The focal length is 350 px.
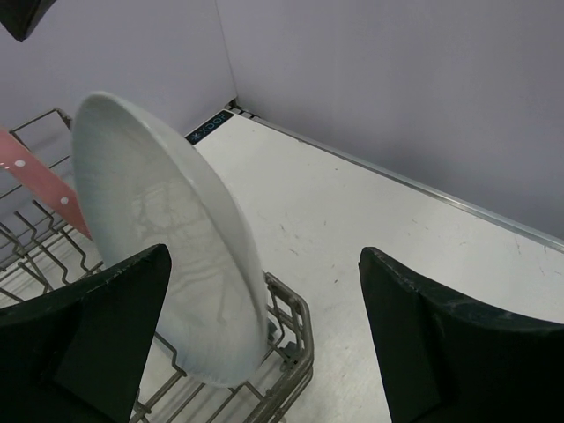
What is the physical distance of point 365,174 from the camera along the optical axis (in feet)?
1.75

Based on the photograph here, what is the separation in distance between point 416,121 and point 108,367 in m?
0.49

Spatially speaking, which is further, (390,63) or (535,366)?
(390,63)

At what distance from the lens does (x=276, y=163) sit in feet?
1.88

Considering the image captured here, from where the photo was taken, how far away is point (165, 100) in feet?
1.95

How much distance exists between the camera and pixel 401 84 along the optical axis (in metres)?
0.46

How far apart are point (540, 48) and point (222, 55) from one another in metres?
0.49

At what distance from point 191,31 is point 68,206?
0.40m

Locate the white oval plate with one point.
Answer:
(196, 280)

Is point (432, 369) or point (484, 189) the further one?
point (484, 189)

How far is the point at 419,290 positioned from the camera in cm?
9.2

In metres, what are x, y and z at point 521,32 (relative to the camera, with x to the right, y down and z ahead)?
(0.246, -0.183, 0.343)

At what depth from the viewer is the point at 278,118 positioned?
673 mm

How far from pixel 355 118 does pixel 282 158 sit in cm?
13.3

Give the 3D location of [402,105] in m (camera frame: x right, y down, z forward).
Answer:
(0.177, -0.152, 0.479)

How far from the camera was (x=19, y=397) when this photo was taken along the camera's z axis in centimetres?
6.7

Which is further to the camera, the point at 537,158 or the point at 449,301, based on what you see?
the point at 537,158

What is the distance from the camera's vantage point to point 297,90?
1.940 ft
